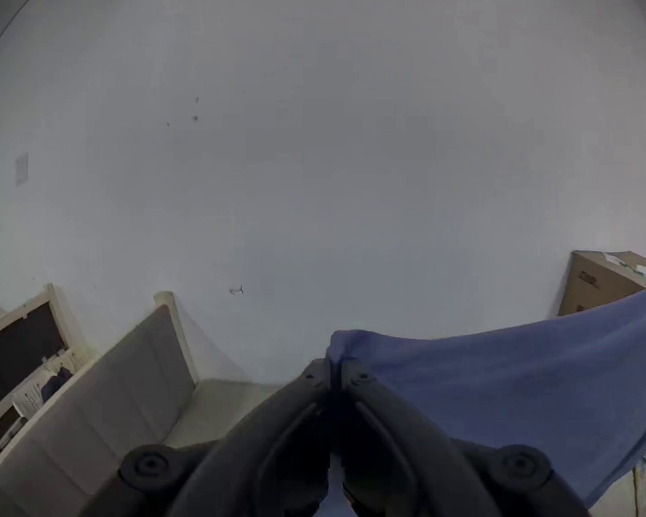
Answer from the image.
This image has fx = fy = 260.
The depth of point <277, 299> is 801 mm.
The camera is separated from point <262, 227> by 734 mm.
The camera sees point <355, 29> at a depth of 537 mm.
Of the two, point <252, 169> and point <248, 382>, the farther is point <248, 382>.
When point <174, 298> and point <464, 247> are compared by camera distance, the farther is point <174, 298>.
The 3D distance between point <248, 382> and point <262, 227> comes to 606 mm.
